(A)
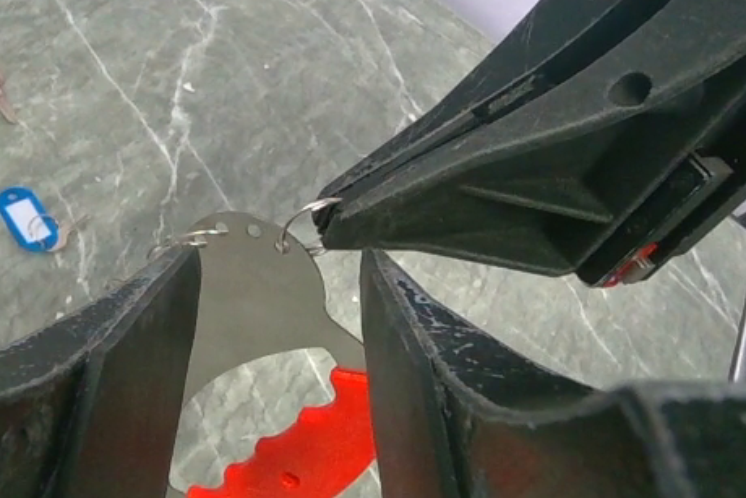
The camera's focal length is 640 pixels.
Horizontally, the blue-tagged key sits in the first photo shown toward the left.
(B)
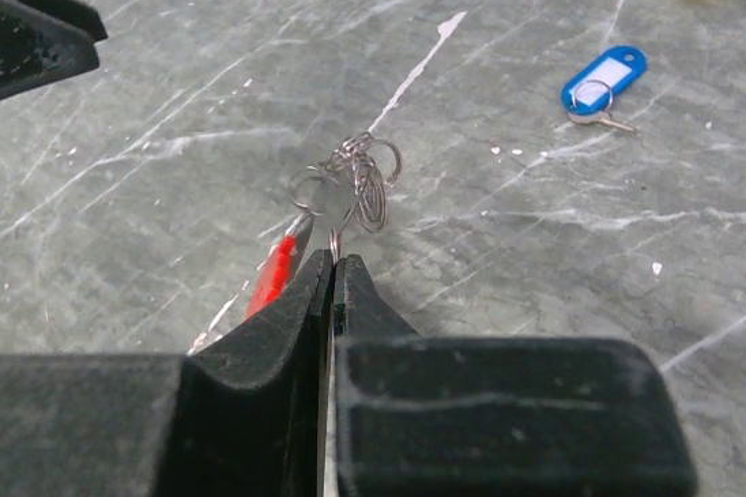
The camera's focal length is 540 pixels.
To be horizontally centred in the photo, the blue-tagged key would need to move left.
